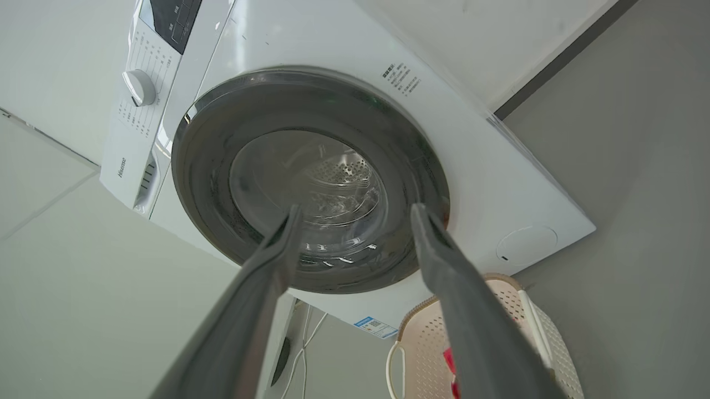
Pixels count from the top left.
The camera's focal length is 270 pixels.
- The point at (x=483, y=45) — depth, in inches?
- 33.9 inches
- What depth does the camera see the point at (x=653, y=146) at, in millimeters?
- 526 millimeters
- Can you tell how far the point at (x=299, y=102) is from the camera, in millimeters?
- 372 millimeters
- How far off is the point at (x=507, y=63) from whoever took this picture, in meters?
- 0.885 meters
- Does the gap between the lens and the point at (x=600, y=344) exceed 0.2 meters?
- yes
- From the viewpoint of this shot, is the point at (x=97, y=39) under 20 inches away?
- no
